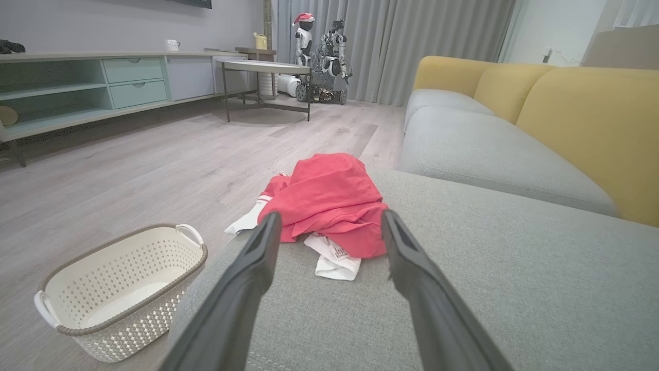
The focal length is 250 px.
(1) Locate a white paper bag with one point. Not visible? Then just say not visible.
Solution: not visible
